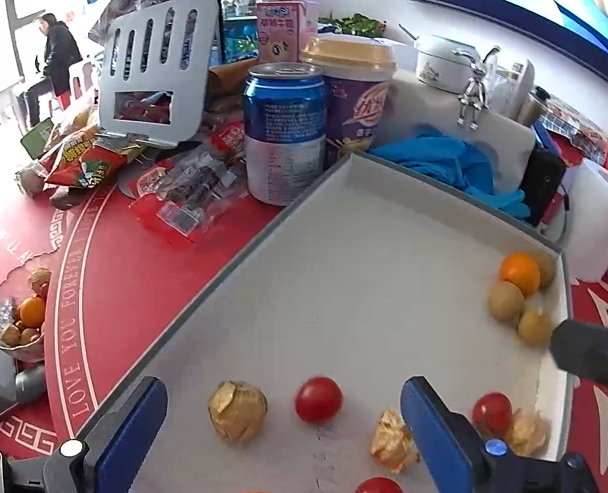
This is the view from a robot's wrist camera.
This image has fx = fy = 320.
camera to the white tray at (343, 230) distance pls It's 0.246 metres away.
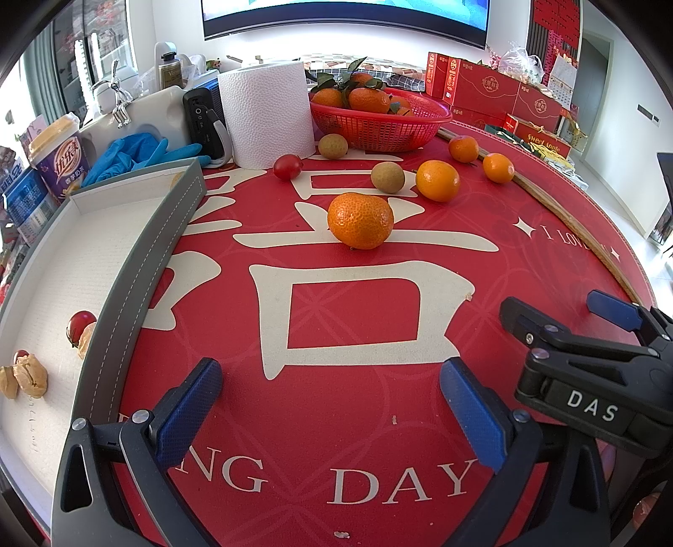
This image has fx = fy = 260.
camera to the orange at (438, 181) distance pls It's 0.170 metres away.
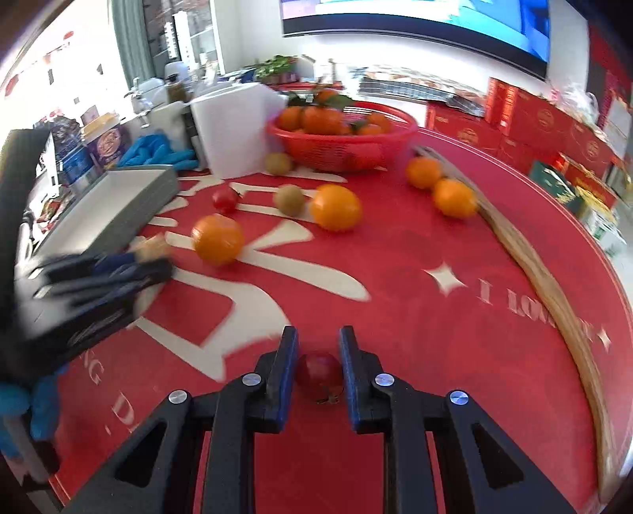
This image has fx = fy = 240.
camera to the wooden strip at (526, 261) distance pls It's 0.145 metres away.
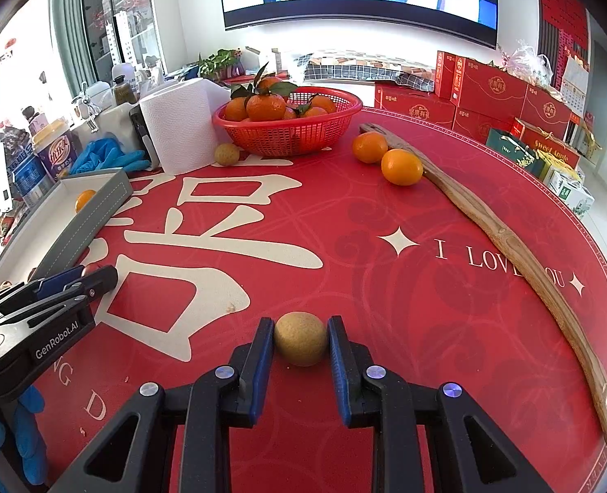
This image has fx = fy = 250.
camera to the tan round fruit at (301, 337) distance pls It's 0.102 metres away.
